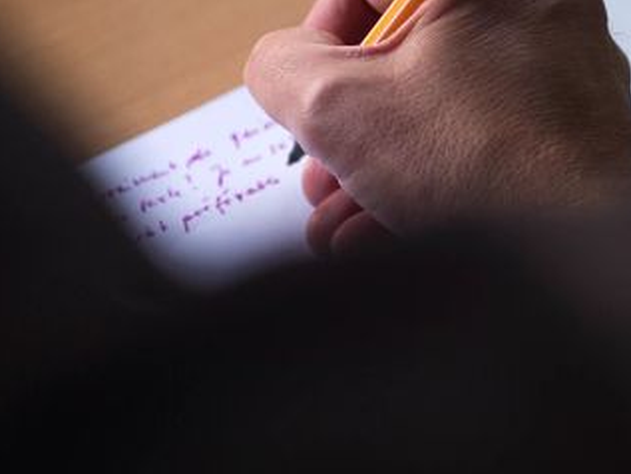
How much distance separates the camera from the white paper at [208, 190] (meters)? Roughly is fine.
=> 0.94 meters
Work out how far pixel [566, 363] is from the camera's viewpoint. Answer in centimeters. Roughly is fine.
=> 50 centimeters
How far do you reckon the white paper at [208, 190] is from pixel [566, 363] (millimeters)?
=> 450 millimeters
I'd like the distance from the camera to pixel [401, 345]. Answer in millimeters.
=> 502 millimeters
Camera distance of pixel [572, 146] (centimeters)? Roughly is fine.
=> 84 centimeters
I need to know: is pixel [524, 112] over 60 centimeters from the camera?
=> yes
